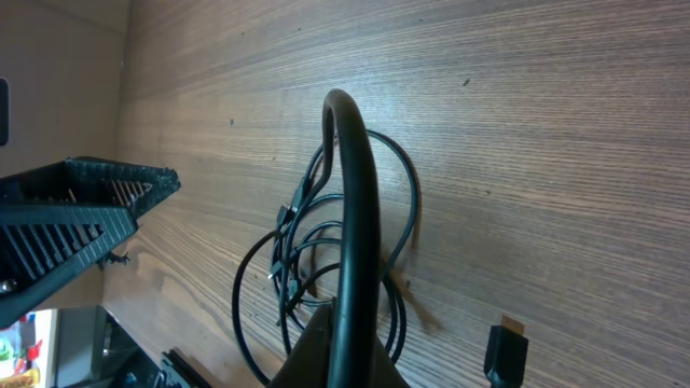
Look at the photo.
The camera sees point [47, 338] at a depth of 166.2 cm.
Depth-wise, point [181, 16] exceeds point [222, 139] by 10.8 cm.
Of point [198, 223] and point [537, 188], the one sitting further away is point [198, 223].
